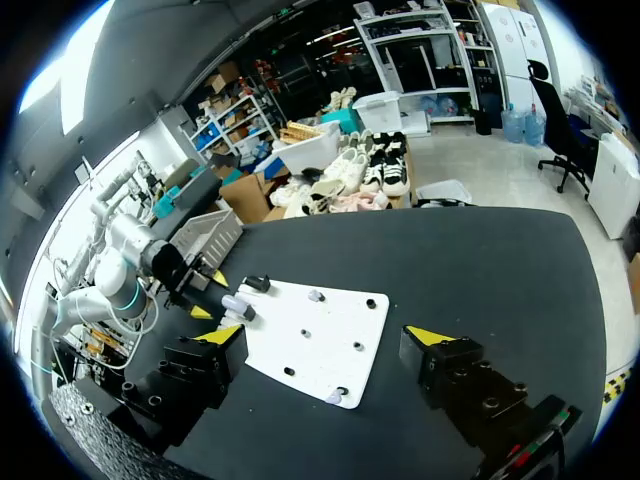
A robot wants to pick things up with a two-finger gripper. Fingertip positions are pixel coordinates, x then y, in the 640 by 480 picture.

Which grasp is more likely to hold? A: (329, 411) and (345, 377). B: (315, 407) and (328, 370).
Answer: A

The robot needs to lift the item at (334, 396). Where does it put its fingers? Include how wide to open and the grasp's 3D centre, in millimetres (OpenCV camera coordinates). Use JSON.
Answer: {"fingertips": [[323, 389], [352, 400]], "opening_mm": 40, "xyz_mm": [16, 169, 206]}

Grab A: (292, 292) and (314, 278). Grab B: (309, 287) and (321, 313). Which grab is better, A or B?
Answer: B

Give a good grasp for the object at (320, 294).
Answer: [[304, 307], [331, 288]]

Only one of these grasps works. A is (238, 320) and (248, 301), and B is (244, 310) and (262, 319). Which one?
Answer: A

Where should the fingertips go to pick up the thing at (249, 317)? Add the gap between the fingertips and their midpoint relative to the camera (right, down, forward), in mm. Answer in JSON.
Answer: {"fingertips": [[237, 321], [248, 300]], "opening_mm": 45, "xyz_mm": [-142, 105, 340]}

